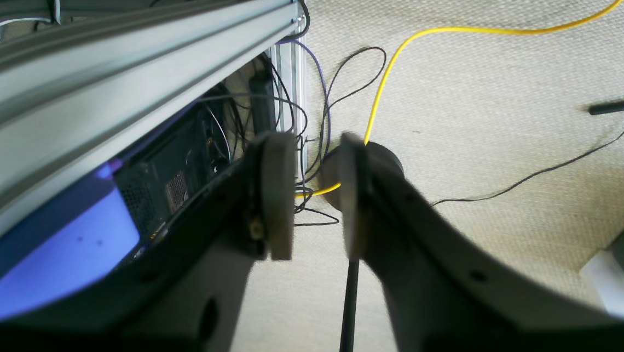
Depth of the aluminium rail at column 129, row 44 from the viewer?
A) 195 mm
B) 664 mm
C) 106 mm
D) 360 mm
A) 195 mm
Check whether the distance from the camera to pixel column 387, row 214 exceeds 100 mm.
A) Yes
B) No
B) No
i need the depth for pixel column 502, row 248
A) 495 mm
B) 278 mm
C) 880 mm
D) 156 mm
C) 880 mm
